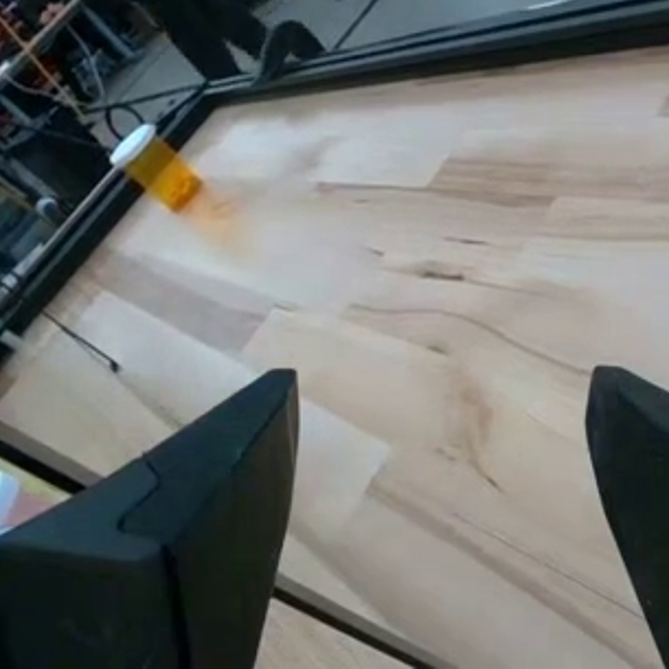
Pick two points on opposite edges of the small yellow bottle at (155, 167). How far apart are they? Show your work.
Physical size ≈ 7.3 cm
Opposite edges: (126, 138), (188, 200)
Apparent size = sqrt((188 - 126)^2 + (200 - 138)^2) = 88 px
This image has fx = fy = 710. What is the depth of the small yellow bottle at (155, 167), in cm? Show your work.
Distance from the camera = focal length * physical size / apparent size = 710 * 7.3 / 88 = 58.9 cm
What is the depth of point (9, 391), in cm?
59.7
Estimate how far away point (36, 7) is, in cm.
394.6
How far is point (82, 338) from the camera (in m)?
0.571
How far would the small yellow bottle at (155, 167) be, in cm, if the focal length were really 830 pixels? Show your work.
Distance from the camera = focal length * physical size / apparent size = 830 * 7.3 / 88 = 68.9 cm
